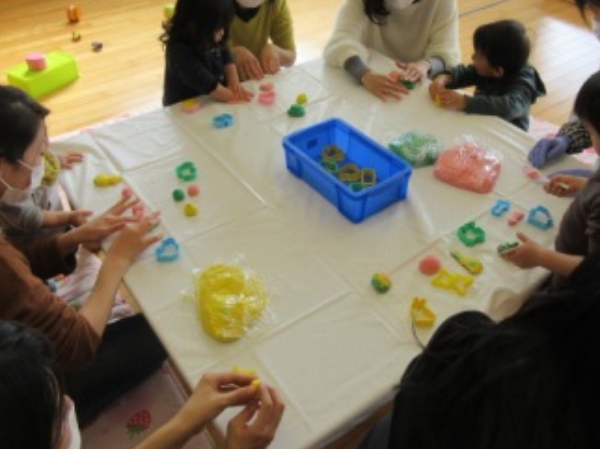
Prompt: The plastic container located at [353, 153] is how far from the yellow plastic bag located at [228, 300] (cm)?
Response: 62.6 cm

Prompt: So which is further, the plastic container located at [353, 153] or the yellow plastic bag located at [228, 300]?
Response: The plastic container

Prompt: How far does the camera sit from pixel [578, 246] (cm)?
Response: 177.4 cm

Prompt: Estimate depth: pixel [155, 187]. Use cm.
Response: 196.0 cm

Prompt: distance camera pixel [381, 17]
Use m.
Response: 2.717 m

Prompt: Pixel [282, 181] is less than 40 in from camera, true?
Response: No

